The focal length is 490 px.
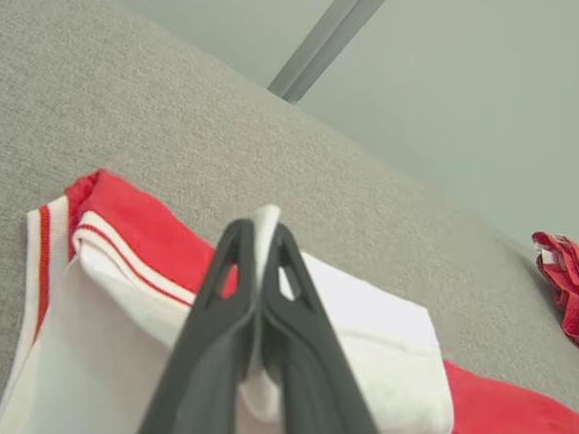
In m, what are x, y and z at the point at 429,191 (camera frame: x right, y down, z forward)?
(0.144, -0.027, 0.522)

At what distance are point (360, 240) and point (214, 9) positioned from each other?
0.473 metres

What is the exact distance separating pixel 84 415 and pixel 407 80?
2.475 feet

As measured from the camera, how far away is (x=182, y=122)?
28.1 cm

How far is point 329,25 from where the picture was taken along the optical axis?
0.709 metres

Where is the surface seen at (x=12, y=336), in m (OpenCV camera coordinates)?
(-0.087, 0.038, 0.147)

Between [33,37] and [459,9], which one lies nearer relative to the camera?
[33,37]

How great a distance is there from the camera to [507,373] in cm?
33.9

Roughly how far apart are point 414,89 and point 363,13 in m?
0.164

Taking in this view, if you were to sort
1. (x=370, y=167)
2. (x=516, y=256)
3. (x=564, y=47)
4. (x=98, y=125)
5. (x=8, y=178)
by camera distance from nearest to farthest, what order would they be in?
(x=8, y=178) < (x=98, y=125) < (x=370, y=167) < (x=516, y=256) < (x=564, y=47)

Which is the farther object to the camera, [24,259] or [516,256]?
[516,256]

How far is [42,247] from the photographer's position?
0.556 ft

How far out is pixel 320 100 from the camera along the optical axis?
801 millimetres

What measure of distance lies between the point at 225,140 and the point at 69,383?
18.6cm

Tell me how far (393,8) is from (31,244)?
2.220ft

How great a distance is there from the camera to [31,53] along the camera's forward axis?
23.5cm

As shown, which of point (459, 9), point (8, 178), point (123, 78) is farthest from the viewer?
point (459, 9)

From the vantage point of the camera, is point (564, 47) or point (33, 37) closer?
point (33, 37)

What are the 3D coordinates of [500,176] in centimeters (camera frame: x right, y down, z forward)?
(40.1, -7.9, 97.7)

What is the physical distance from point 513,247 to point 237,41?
1.476ft

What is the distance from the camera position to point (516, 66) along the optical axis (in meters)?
0.816

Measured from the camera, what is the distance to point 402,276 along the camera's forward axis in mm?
331

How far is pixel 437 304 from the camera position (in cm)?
33.6
